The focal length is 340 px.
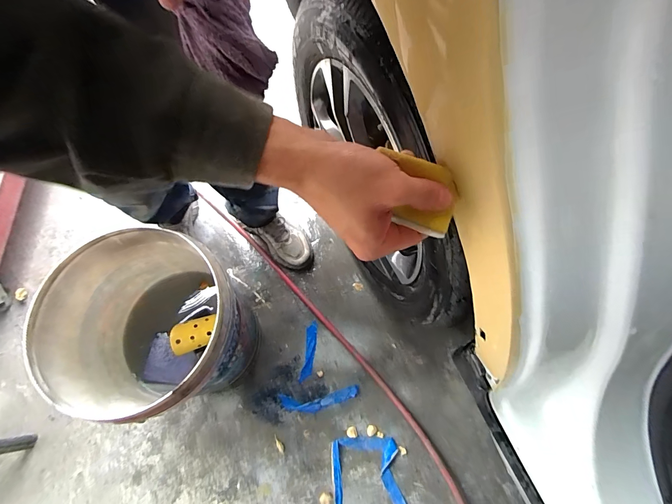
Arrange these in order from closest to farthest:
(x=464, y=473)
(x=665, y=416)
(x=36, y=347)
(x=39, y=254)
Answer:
(x=665, y=416) < (x=36, y=347) < (x=464, y=473) < (x=39, y=254)

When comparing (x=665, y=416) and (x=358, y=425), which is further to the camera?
(x=358, y=425)

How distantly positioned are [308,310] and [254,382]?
0.710 feet

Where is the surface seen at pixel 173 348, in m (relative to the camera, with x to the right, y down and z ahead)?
(-0.323, 0.191, 0.672)

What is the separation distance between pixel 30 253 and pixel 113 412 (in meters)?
0.632

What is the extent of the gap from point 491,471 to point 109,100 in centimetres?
92.7

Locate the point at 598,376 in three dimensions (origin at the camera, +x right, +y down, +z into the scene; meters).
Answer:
(0.259, 0.123, 0.333)

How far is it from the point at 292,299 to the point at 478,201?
2.297 feet

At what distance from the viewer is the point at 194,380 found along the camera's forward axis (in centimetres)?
51.3

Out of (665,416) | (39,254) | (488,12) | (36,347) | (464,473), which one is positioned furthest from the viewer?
(39,254)

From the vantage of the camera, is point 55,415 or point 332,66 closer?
point 332,66

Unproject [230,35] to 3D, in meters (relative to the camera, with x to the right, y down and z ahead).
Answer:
(-0.088, -0.179, 0.280)

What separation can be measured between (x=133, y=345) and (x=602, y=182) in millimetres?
833

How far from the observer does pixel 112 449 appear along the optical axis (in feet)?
2.488

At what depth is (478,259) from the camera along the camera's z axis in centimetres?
27.2

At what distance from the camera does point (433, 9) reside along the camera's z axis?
8.14 inches

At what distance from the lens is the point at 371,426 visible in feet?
2.565

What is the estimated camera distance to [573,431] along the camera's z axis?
0.405 m

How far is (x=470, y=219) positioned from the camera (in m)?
0.253

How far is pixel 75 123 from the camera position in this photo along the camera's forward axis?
175mm

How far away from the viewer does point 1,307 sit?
2.766 feet

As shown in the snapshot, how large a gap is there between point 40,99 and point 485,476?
0.942 meters

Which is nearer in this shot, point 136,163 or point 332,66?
point 136,163
